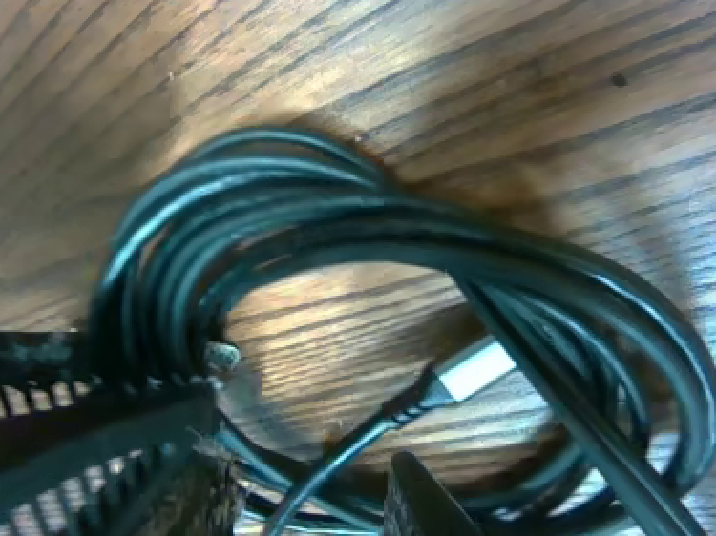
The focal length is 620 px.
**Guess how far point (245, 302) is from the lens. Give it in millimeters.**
157

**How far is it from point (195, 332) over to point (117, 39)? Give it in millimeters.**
73

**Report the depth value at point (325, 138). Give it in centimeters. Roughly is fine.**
13

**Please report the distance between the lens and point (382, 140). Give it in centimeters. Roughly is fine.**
13

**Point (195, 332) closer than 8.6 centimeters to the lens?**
nope

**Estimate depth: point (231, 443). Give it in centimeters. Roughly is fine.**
17

